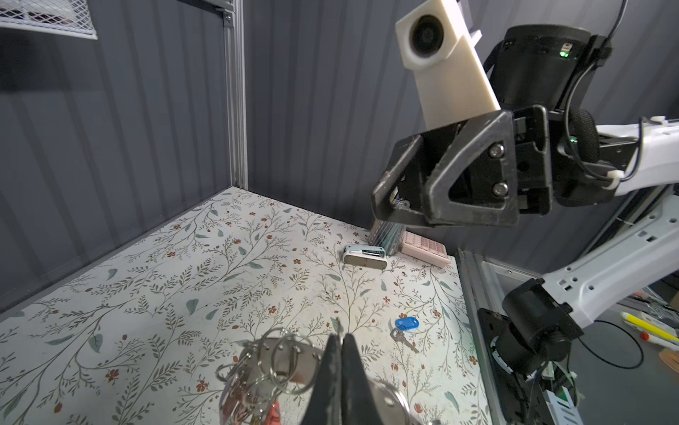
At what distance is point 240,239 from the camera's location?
0.564 meters

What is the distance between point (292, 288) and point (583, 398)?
1.730 ft

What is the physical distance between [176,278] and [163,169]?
25.7cm

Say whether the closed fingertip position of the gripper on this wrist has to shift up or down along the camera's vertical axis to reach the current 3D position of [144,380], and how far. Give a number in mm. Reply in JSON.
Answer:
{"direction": "down", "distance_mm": 154}

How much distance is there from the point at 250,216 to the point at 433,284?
49.4 centimetres

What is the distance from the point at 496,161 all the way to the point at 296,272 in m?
0.440

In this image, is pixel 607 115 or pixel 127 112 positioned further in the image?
pixel 607 115

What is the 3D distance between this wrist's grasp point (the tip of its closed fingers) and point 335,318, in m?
0.370

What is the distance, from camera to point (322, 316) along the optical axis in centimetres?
43.7

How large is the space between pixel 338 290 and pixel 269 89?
1.766 ft

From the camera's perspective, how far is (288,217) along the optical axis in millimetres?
677

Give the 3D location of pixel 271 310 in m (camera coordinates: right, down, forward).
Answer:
(-0.122, 0.164, 0.429)

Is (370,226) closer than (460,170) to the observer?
No

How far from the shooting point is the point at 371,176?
0.682 m

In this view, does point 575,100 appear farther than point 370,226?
No

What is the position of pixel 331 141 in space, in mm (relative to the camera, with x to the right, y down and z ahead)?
(-24, -187, 674)

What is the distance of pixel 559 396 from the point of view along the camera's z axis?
1.287 ft

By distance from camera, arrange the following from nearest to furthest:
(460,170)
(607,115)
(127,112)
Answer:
(460,170) → (127,112) → (607,115)

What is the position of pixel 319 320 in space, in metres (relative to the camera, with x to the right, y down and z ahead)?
(-0.037, 0.181, 0.428)

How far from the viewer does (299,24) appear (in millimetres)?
576

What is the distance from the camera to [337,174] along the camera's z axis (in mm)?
711

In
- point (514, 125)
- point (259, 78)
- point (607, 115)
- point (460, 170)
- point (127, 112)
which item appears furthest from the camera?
point (259, 78)

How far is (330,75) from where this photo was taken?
604 mm

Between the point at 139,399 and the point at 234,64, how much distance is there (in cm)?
68.3

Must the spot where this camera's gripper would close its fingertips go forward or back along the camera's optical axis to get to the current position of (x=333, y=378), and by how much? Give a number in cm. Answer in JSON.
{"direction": "back", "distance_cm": 2.3}

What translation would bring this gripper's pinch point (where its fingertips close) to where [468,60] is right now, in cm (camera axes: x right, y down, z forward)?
(8.0, -13.8, 5.2)

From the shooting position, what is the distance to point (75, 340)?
33.4 centimetres
